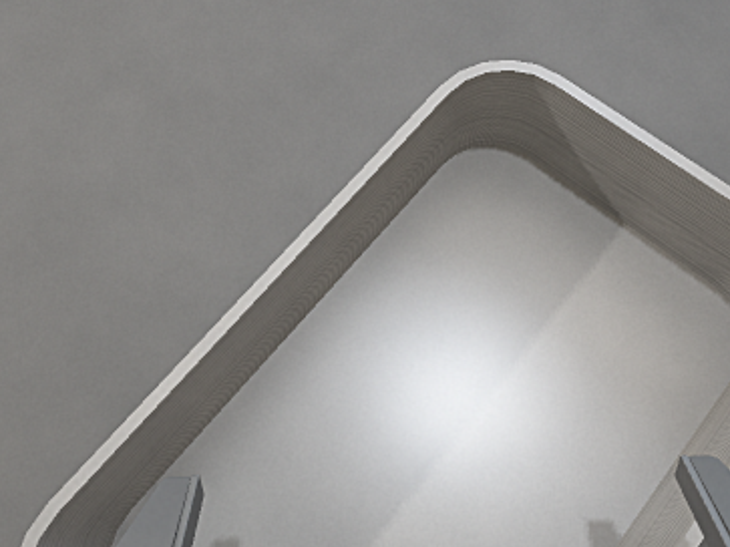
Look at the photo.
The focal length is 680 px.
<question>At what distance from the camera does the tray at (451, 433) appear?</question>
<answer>The tray at (451, 433) sits about 7.1 in away.</answer>
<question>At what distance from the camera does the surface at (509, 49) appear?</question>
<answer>The surface at (509, 49) sits about 8.7 in away.</answer>
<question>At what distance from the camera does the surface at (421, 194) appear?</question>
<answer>The surface at (421, 194) sits about 8.0 in away.</answer>
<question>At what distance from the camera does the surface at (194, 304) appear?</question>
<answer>The surface at (194, 304) sits about 7.9 in away.</answer>
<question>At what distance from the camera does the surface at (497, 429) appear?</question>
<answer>The surface at (497, 429) sits about 7.1 in away.</answer>
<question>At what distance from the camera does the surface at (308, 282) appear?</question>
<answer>The surface at (308, 282) sits about 7.0 in away.</answer>
